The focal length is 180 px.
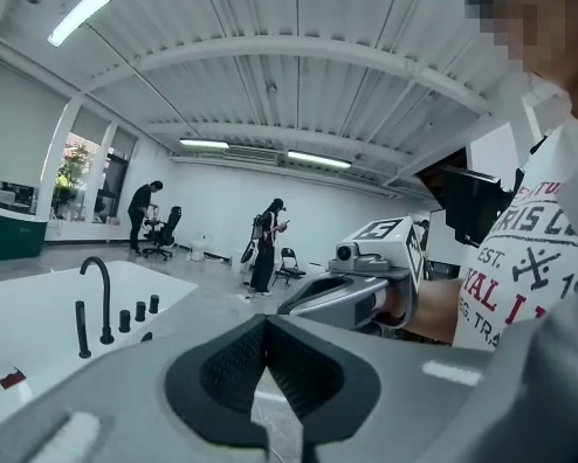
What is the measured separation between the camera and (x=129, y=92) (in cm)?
170.1

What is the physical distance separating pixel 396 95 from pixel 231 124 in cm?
259.4

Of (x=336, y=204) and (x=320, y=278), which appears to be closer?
(x=320, y=278)

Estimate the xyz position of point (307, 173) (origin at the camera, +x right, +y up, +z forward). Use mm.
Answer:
(433, 1323, 3946)

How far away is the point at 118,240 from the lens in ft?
9.54

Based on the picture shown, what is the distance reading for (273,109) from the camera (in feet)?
7.64

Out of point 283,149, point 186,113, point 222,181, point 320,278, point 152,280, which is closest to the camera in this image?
point 320,278

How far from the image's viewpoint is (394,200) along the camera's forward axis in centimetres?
427.8

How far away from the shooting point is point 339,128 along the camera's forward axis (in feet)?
8.28

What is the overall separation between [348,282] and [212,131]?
3.58 metres

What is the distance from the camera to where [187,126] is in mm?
2760

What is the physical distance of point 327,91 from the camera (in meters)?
1.82

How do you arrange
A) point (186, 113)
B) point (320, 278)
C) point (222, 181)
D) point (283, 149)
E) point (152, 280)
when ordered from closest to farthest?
1. point (320, 278)
2. point (152, 280)
3. point (186, 113)
4. point (283, 149)
5. point (222, 181)

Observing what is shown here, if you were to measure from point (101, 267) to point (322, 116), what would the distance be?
2886 mm

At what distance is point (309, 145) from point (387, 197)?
2465mm

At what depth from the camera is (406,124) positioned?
2016 mm

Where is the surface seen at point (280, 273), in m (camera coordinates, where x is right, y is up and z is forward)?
(-0.164, -0.829, 3.456)

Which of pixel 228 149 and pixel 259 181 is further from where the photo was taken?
pixel 259 181

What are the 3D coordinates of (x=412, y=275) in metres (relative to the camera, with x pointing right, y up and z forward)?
(0.129, -0.045, 0.166)

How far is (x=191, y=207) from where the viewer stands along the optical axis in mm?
4137

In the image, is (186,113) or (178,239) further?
(178,239)

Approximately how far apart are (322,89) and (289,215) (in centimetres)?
279.1

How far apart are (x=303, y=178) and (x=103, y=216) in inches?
185.37
